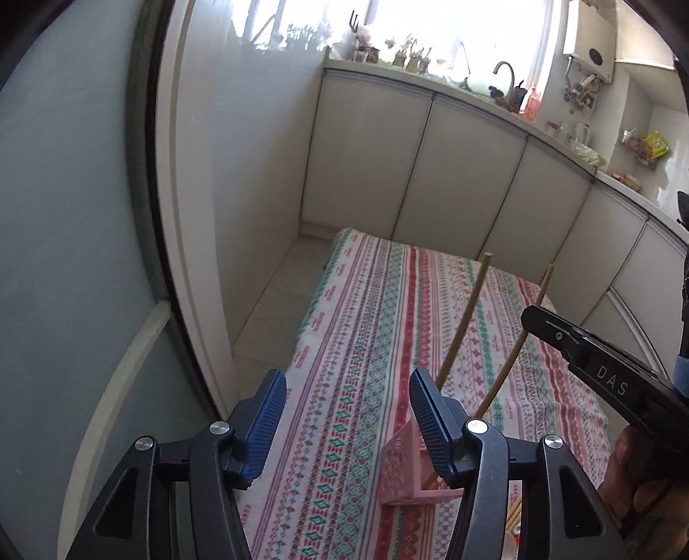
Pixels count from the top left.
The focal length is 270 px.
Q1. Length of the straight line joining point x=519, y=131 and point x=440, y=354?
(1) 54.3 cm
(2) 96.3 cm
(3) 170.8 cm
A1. (2) 96.3 cm

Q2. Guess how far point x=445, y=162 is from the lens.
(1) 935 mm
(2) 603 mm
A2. (1) 935 mm

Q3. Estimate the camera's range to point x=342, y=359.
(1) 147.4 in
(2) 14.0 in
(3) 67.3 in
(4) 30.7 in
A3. (2) 14.0 in

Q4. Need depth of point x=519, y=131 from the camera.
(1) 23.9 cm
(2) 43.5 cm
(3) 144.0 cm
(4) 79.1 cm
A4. (4) 79.1 cm

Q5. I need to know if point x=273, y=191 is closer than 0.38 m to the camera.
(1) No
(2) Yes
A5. (1) No

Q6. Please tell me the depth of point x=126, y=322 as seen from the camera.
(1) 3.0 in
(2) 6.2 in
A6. (2) 6.2 in

